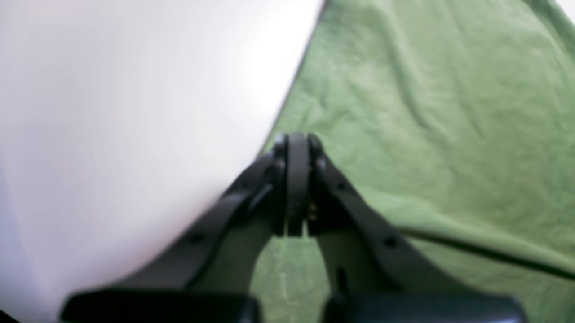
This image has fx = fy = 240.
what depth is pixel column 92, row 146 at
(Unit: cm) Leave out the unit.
14.2
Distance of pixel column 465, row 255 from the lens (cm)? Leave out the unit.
22.2
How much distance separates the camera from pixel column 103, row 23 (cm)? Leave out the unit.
14.1
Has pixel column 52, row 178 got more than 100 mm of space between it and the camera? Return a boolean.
true
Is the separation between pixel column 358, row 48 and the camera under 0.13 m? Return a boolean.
false
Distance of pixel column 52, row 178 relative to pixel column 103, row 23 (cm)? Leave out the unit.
9.5
